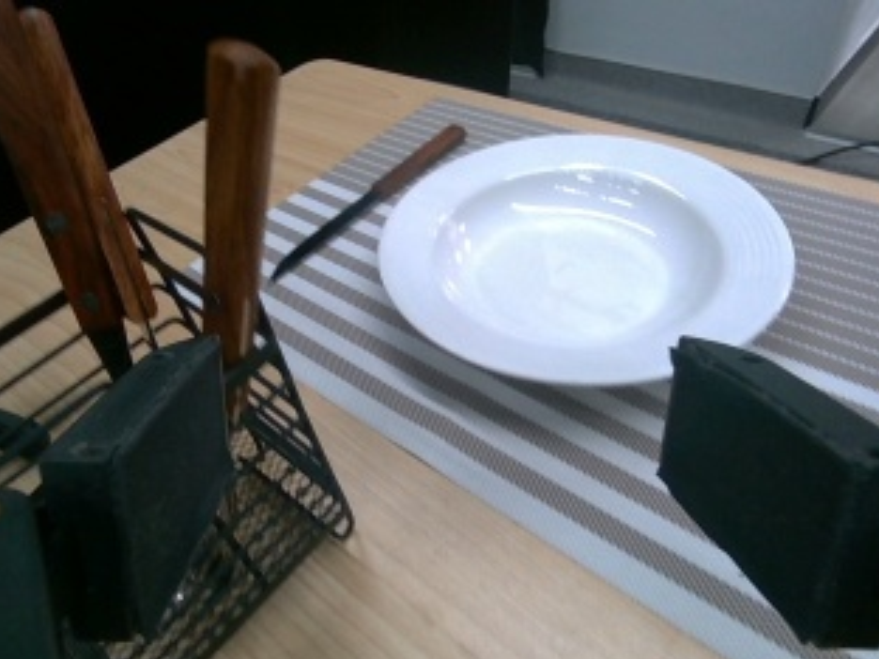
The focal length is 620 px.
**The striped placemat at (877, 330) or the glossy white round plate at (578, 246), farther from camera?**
the glossy white round plate

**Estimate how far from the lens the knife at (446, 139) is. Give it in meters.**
~0.473 m

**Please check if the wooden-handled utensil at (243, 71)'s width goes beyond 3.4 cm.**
no

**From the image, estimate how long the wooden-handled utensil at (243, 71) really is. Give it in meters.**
~0.079 m

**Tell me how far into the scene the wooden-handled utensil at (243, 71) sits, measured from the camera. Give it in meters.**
~0.121 m

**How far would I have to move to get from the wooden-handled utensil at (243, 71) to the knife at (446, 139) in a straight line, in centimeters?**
~37.3 cm

